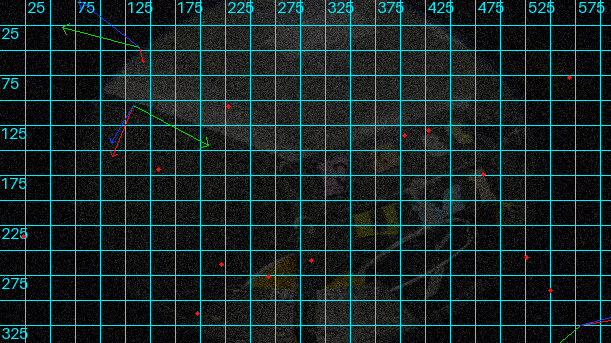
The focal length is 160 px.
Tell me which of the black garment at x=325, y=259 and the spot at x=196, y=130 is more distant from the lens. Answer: the spot at x=196, y=130
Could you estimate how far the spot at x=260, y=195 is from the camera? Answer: 110.9 centimeters
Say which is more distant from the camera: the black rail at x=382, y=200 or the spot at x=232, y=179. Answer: the spot at x=232, y=179
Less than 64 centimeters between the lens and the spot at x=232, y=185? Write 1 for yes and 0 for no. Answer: 0
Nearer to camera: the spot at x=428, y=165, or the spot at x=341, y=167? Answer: the spot at x=428, y=165
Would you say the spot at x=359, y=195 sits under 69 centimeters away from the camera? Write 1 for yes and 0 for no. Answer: 0
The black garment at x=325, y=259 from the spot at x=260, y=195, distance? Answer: 107.8 centimeters
